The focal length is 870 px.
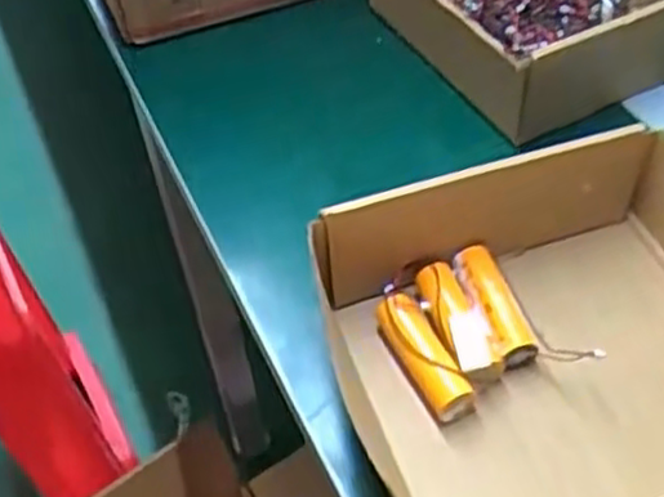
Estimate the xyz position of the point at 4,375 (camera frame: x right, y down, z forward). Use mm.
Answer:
(-299, 116, 806)

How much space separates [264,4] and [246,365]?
0.57 meters

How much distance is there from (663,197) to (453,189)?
131 millimetres

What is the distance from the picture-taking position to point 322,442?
445 millimetres

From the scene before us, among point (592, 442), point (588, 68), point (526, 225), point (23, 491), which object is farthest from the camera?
point (23, 491)

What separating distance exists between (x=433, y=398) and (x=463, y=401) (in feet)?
0.05

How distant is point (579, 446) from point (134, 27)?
0.46 metres

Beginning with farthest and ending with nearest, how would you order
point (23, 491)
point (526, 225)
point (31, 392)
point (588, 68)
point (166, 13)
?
1. point (23, 491)
2. point (31, 392)
3. point (166, 13)
4. point (588, 68)
5. point (526, 225)

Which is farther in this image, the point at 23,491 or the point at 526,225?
the point at 23,491

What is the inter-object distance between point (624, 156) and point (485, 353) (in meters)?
0.14

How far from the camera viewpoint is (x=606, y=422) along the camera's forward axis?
1.423ft

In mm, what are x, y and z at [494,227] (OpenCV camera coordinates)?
(91, -12, 484)

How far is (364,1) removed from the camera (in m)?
0.69

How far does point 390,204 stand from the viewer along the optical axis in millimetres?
447

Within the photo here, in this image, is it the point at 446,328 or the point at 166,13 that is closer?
the point at 446,328

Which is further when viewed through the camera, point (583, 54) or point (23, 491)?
point (23, 491)

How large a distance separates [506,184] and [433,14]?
305mm

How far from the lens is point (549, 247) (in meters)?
0.51

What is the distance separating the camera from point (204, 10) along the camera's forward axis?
67.5cm

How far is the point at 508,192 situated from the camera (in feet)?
1.54

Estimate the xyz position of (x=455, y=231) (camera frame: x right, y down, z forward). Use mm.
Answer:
(68, -10, 474)

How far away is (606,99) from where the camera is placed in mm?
588

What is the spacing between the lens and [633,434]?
0.43 metres
